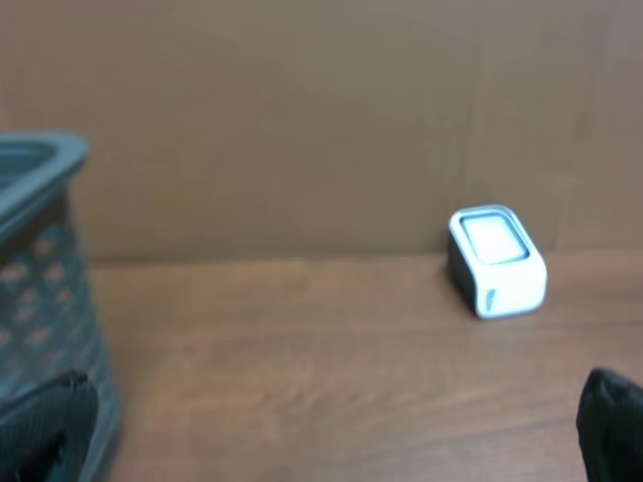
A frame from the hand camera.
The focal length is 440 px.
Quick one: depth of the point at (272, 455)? 15.4 in or so.
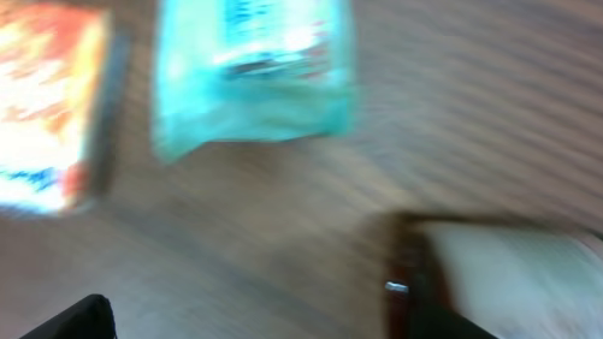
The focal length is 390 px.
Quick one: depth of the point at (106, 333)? 3.4 in or so.
